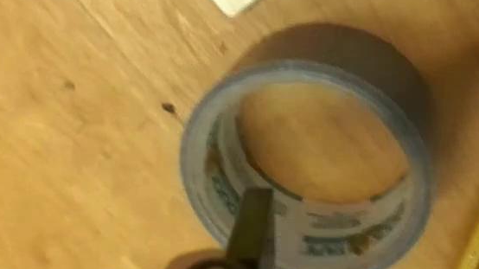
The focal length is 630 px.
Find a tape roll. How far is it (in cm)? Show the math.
Position in the image: (343, 241)
Endpoints: (180, 162), (430, 148)
Apparent size = √((430 − 180)² + (162 − 148)²) = 250 px
Real size ≈ 9.4 cm
Depth = focal length × real size ÷ apparent size = 630 × 9.4 ÷ 250 = 23.7 cm
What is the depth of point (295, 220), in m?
0.267
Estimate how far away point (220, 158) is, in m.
0.254
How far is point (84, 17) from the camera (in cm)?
27.3
